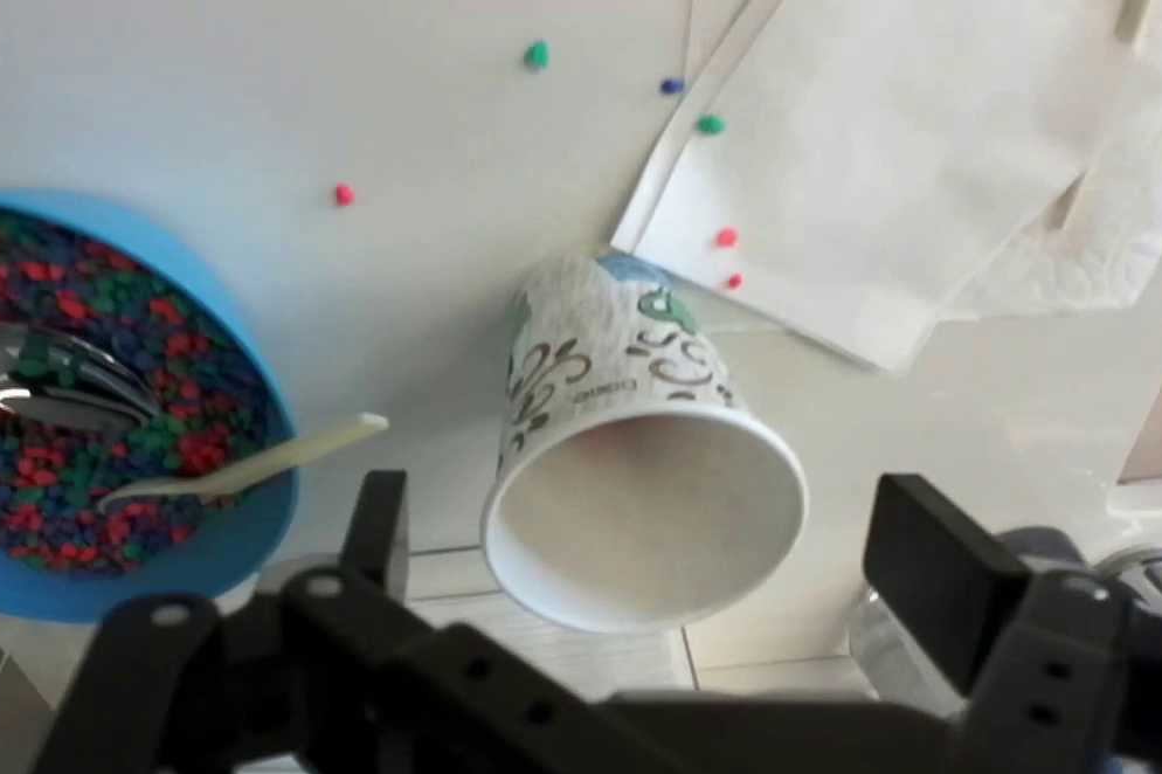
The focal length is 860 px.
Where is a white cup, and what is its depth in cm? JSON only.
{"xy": [596, 340], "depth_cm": 24.4}
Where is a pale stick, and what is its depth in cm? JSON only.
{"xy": [315, 450], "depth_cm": 25.8}
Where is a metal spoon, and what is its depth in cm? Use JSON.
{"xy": [36, 402], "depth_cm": 28.9}
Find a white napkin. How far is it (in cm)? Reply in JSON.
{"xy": [889, 177], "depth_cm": 28.8}
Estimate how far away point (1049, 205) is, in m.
0.296
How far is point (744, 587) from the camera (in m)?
0.252
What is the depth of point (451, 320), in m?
0.323
